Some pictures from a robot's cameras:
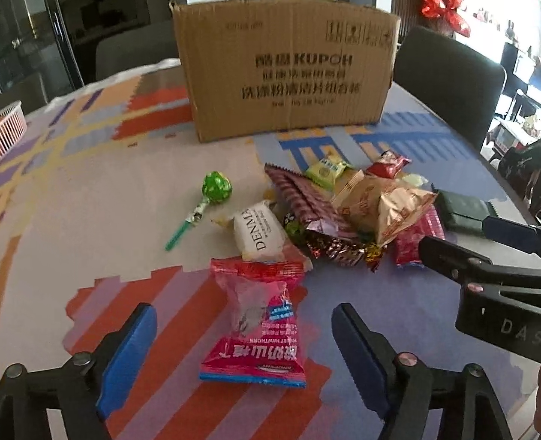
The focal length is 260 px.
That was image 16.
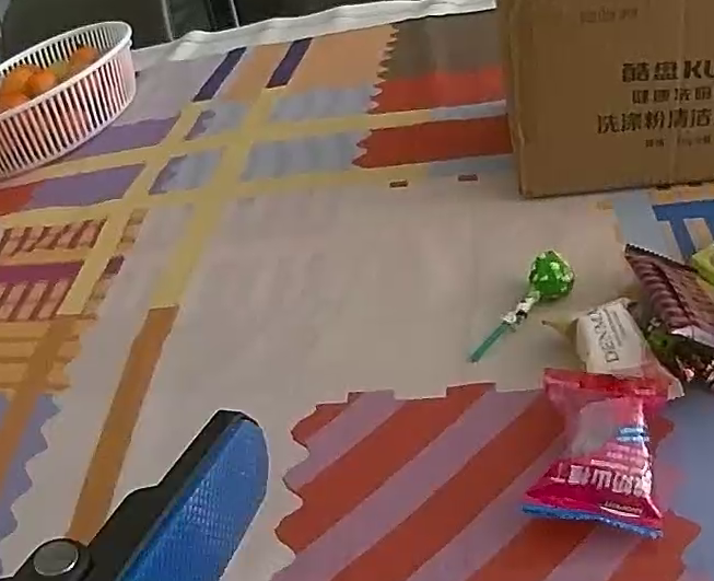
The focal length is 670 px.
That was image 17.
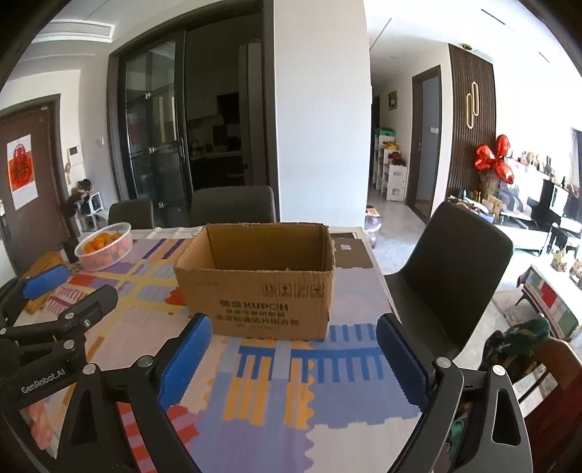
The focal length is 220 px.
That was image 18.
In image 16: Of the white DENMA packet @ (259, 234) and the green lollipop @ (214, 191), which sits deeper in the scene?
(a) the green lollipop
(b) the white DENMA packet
a
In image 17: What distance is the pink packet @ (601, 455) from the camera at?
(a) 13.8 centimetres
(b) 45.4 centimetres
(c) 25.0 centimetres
c
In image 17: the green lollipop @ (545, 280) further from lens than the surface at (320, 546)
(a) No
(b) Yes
b
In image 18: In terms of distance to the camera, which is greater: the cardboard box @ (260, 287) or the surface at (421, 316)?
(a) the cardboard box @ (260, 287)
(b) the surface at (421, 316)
b
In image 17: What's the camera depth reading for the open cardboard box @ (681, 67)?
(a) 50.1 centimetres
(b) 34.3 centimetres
b
